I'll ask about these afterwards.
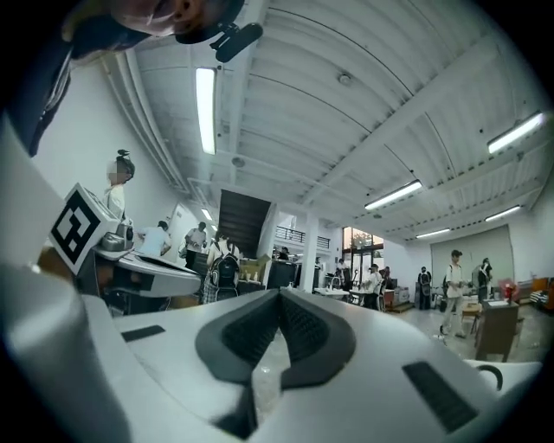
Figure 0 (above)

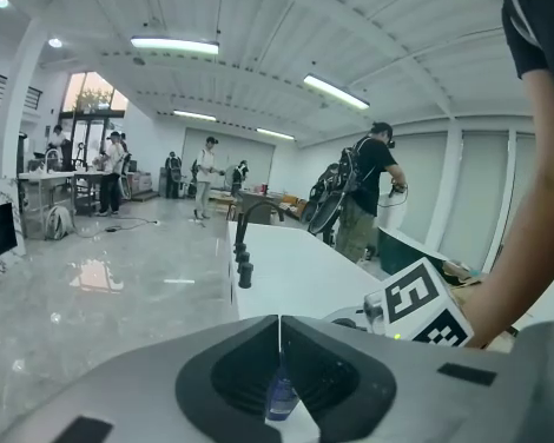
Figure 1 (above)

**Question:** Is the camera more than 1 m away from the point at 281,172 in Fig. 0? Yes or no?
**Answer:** yes

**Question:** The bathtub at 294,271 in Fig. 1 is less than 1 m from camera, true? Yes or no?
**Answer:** yes

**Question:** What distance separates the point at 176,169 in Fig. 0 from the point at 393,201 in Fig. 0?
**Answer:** 4.9 m

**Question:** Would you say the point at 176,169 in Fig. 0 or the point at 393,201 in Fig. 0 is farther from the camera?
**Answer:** the point at 393,201 in Fig. 0

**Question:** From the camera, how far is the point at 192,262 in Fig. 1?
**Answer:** 1.8 m

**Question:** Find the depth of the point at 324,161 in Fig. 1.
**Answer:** 5.1 m

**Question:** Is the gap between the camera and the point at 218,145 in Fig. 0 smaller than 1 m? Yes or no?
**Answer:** no

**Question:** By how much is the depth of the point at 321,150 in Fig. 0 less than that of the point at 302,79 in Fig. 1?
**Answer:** 0.9 m

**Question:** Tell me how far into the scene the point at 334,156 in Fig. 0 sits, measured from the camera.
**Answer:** 1.9 m

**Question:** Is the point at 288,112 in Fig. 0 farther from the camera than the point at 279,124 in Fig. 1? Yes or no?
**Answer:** no

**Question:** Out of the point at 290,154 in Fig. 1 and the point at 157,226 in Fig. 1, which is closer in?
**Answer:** the point at 157,226 in Fig. 1

